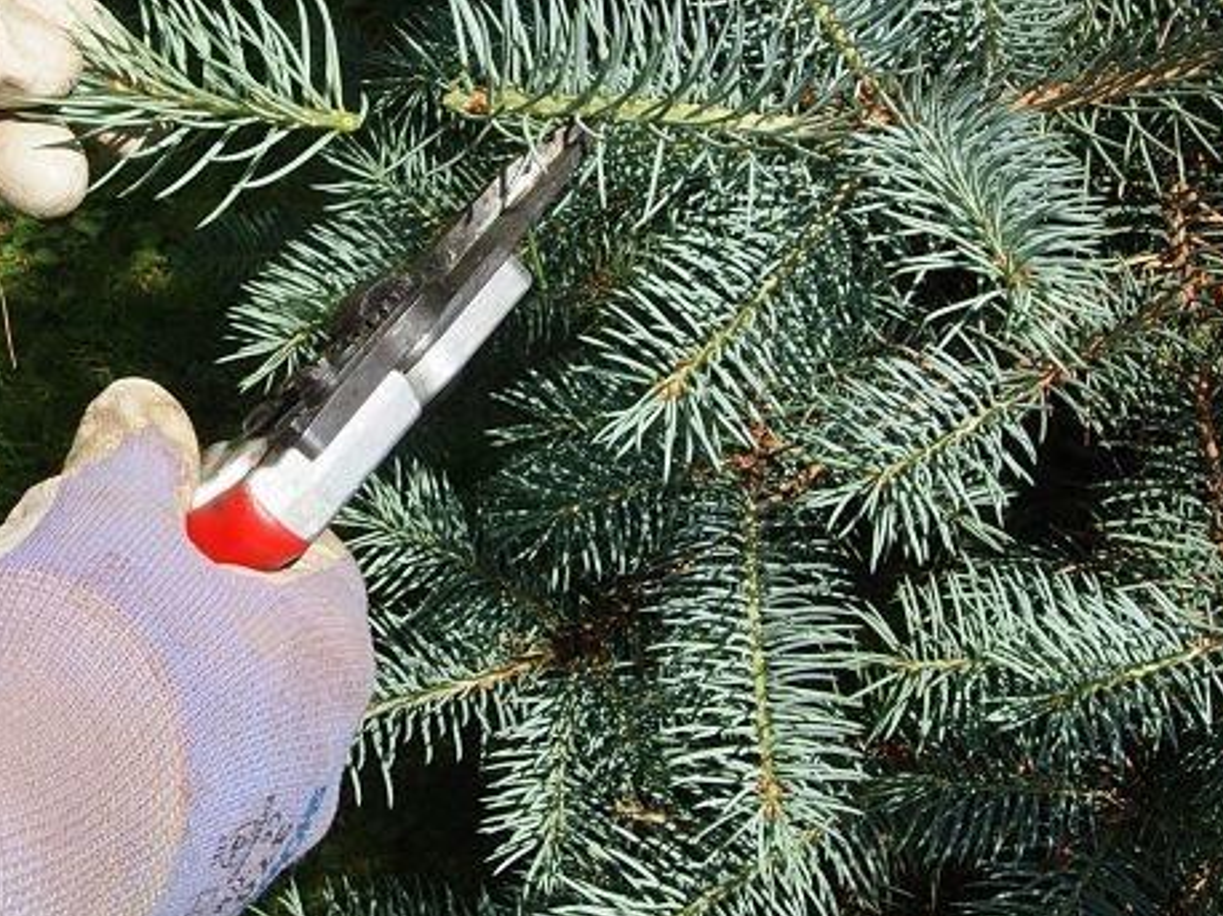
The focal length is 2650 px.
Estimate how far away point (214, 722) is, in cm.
54.3
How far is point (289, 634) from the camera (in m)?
0.558
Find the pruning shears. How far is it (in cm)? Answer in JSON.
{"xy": [380, 369], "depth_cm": 53.1}
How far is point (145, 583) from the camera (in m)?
0.550
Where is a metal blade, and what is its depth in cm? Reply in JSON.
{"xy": [425, 292], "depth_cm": 52.9}
